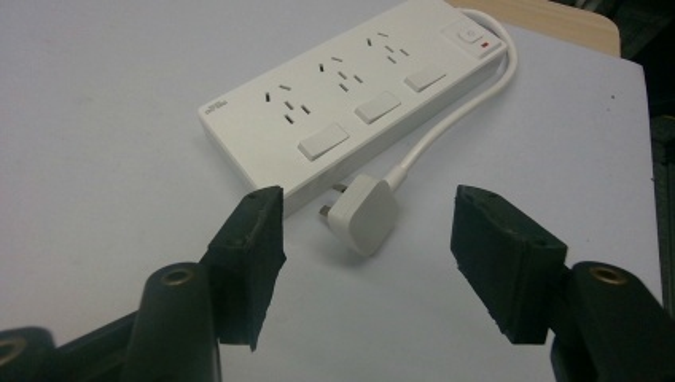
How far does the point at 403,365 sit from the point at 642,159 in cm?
22.3

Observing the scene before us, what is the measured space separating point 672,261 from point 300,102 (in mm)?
1091

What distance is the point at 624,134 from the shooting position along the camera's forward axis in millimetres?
252

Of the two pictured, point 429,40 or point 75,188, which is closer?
point 75,188

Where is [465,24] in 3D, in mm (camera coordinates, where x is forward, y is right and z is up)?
(262, 98, 126)

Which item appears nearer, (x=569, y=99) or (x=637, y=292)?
(x=637, y=292)

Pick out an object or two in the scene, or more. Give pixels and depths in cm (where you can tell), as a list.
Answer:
- plug [362, 215]: 17.7 cm
- power strip [351, 104]: 22.2 cm
- cord [457, 115]
- master switch [473, 35]: 25.3 cm

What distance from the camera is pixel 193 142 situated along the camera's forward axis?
0.233m

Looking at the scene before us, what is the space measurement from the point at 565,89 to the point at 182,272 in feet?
1.011

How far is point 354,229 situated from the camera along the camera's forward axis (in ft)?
0.576

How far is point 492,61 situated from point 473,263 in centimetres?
21.2

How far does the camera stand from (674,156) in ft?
3.276

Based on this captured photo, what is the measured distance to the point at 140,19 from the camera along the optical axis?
291mm

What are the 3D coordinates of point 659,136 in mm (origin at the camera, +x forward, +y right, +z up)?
(1045, 981, 165)

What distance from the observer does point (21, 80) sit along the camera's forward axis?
0.254 meters

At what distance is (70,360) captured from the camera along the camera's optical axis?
0.190ft

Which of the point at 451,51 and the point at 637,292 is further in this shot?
the point at 451,51

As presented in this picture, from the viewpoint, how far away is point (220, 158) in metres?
0.228
